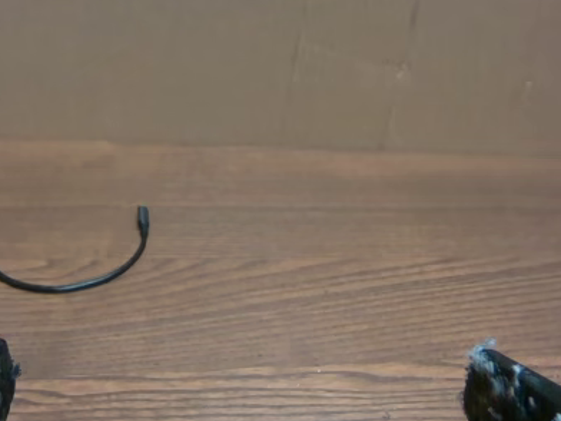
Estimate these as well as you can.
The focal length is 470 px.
- distance camera the point at x=166, y=143
Report lengths in mm.
- 603 mm.
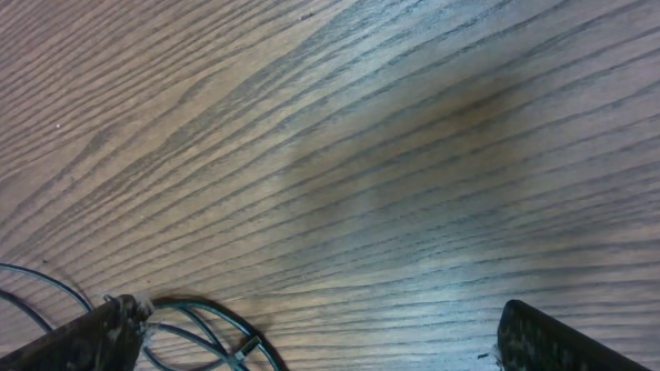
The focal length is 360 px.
- distance camera the point at x=542, y=152
Report lengths in mm.
- 145 mm.
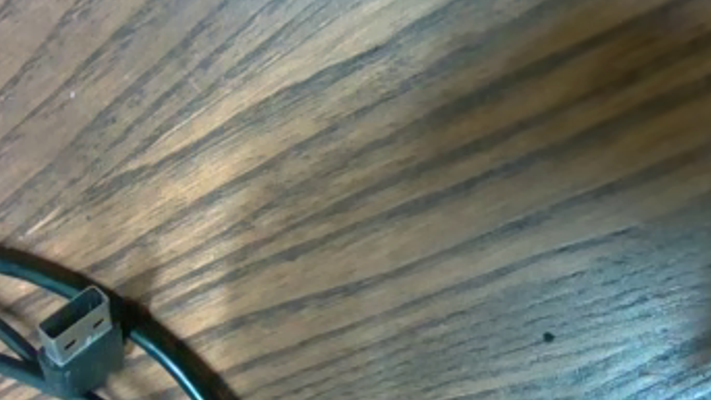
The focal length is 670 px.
- distance camera the point at x=309, y=324
Report lengths in mm.
- 132 mm.
